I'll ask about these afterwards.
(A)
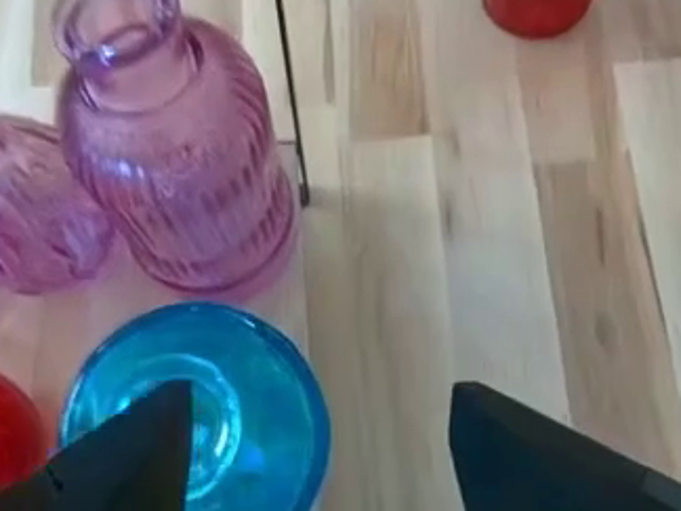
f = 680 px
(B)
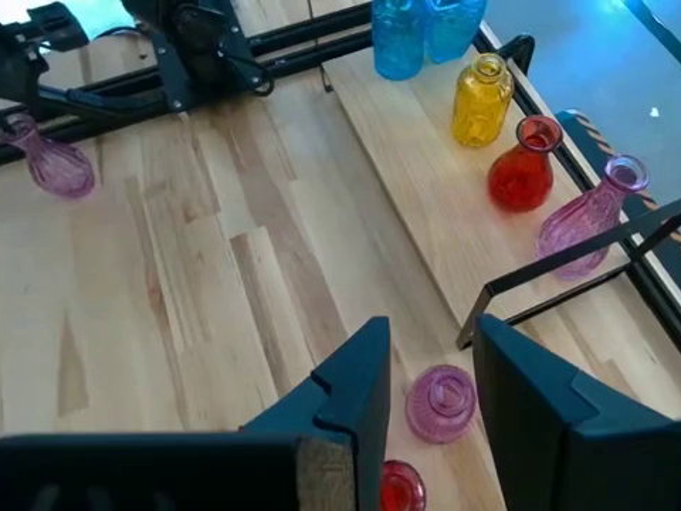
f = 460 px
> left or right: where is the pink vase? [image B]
right
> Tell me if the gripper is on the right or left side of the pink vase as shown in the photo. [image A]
right
